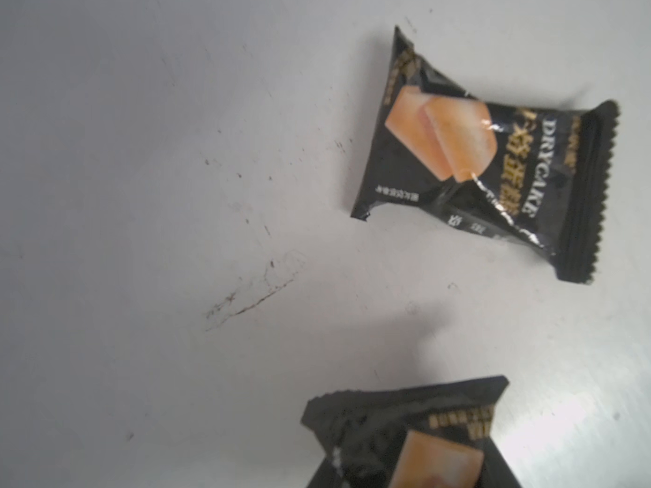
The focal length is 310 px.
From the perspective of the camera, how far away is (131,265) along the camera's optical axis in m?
0.133

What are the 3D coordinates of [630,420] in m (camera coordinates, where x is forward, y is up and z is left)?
(0.094, -0.062, -0.112)

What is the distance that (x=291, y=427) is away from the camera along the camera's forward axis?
0.395 feet

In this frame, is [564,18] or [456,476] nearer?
[456,476]

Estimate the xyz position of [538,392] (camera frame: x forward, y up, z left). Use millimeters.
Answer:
(101, -52, -78)

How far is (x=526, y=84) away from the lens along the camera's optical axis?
0.342ft

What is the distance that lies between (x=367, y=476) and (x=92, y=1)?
0.574 ft

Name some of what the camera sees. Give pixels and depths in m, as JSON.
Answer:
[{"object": "held black packet", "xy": [407, 461], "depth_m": 0.065}]

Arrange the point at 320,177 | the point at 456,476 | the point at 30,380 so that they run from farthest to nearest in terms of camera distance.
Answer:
the point at 30,380 → the point at 320,177 → the point at 456,476

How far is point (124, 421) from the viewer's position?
133 millimetres

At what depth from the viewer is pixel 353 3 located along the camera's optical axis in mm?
118

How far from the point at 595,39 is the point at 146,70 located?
166 mm

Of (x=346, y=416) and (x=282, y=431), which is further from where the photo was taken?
(x=282, y=431)

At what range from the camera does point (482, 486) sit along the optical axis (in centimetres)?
6.3

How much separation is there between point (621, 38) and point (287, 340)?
0.533 ft

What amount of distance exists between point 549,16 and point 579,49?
16 millimetres

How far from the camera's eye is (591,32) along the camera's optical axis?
0.100 metres

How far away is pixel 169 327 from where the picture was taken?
0.130 meters
